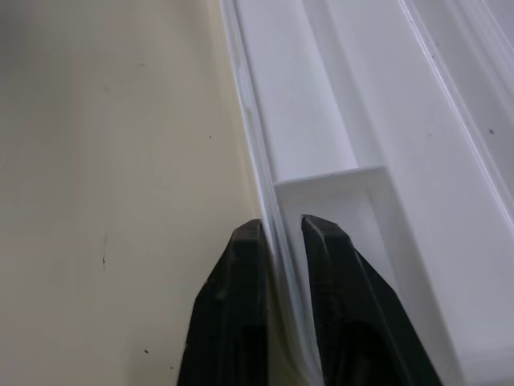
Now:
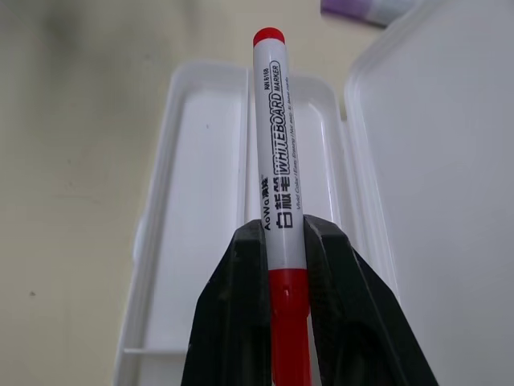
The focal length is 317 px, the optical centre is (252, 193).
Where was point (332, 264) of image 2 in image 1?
on the gripper
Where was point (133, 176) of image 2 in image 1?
out of view
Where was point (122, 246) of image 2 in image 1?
out of view
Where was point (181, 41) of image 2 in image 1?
out of view
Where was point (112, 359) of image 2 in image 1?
out of view
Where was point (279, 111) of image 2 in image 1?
out of view
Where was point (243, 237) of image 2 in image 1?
on the gripper
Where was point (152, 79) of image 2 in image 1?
out of view
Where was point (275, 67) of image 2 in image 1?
out of view
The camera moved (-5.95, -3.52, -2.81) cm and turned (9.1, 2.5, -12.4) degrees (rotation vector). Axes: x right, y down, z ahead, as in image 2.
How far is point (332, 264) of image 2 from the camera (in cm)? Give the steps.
Match in image 1: it moves with the camera, so can't triangulate
Estimated depth ≈ 7.0 cm
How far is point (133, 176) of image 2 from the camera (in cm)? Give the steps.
Match in image 1: out of view, so can't triangulate
Estimated depth ≈ 16.8 cm
